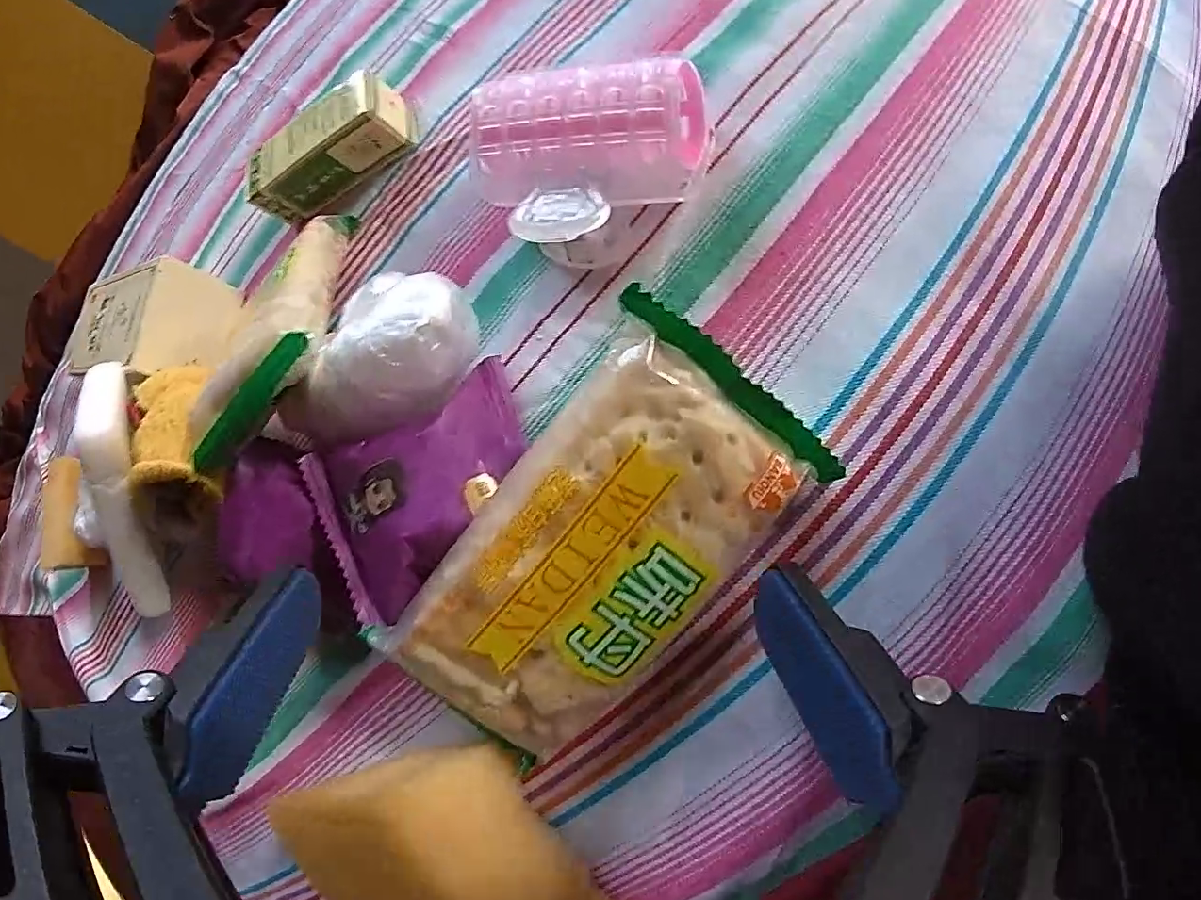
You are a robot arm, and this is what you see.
Query: need width of the snack pack located at (666, 471)
A rough figure will do.
Result: It's about 50 millimeters across.
Query: Of the beige carton located at (346, 135) and the snack pack located at (666, 471), which sits deeper in the scene?
Result: I think the beige carton.
